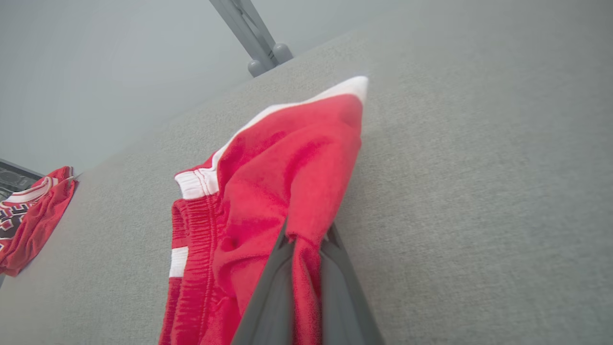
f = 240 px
Operator: is the point at column 467, row 308 further away than 0.27 m from cam
Robot: No
Operator: In this picture, how far from the camera is the point at column 366, row 213? Use m.
Robot: About 0.165 m
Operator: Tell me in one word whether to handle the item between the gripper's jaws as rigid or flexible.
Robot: Flexible
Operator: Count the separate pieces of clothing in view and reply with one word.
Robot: Two
Operator: which one closer to camera, the point at column 520, row 272 or the point at column 297, row 59?
Robot: The point at column 520, row 272
Operator: Is the spot at column 268, row 191 in excess of 0.07 m from the lens?
Robot: Yes
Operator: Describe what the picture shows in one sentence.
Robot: A gripper is holding a red garment with white trim over a grey surface, with another red garment with black and white markings lying at the left edge.
